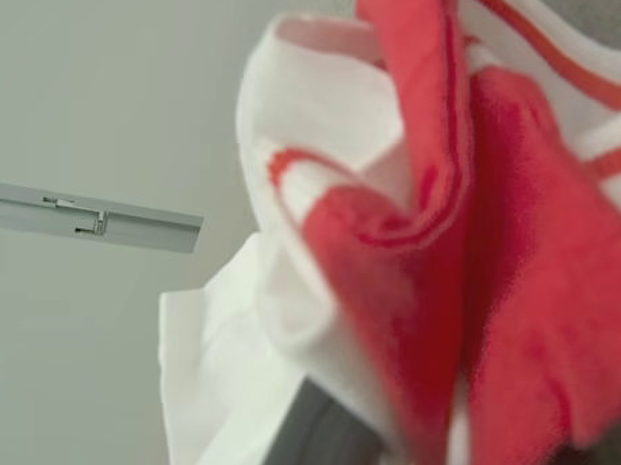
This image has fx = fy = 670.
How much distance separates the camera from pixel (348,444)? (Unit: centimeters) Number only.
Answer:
7.1
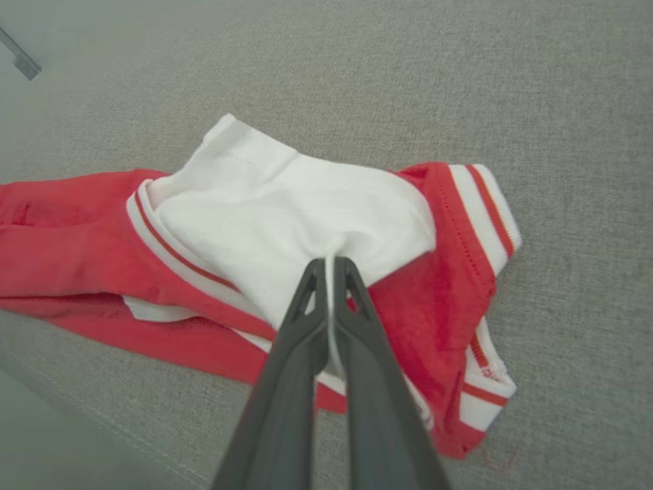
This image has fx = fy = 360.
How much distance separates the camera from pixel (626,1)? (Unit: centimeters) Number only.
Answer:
18.3
